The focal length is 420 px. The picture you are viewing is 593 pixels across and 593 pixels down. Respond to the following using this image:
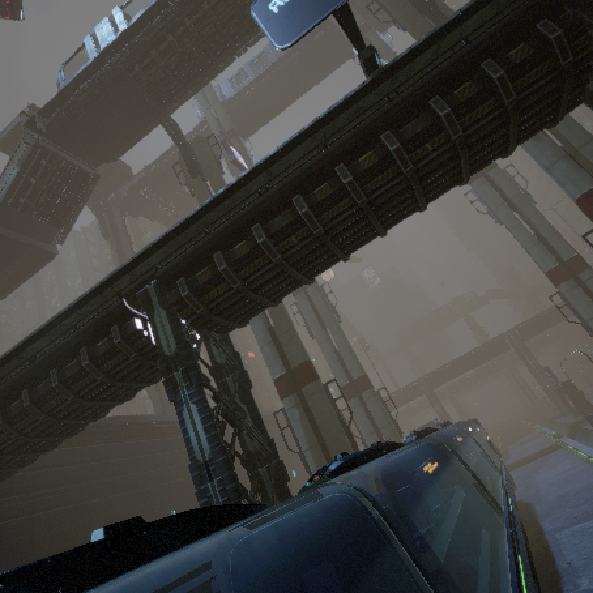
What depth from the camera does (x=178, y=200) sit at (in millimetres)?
51548

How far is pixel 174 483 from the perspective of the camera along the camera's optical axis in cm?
2722

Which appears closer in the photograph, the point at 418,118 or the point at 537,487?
the point at 418,118

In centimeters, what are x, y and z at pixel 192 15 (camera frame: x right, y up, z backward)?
(-586, 1585, -2251)

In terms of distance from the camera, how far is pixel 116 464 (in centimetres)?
2416

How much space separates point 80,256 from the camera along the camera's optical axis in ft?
241

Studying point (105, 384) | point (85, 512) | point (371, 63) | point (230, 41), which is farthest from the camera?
point (230, 41)

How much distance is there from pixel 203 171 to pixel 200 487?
20841mm

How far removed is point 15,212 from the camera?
26148 mm

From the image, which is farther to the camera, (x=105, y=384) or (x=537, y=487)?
(x=537, y=487)

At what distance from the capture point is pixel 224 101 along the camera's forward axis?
145 feet

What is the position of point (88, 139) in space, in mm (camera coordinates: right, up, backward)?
(-13585, 10294, -26327)

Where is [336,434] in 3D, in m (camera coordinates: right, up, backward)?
(1.76, -6.15, -19.27)

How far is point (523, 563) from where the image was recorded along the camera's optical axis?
1101 cm

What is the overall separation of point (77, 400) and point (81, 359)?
158 centimetres

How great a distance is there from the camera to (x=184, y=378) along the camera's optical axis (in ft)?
37.6

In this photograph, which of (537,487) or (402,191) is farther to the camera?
(537,487)

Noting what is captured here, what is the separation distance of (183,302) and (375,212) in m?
5.94

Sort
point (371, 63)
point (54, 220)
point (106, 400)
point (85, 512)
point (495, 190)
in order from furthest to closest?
1. point (495, 190)
2. point (54, 220)
3. point (85, 512)
4. point (106, 400)
5. point (371, 63)

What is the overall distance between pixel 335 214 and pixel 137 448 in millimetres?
22053

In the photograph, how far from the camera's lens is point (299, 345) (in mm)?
21057

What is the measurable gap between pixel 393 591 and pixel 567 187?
18.0 metres

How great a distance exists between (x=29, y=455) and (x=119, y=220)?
112ft
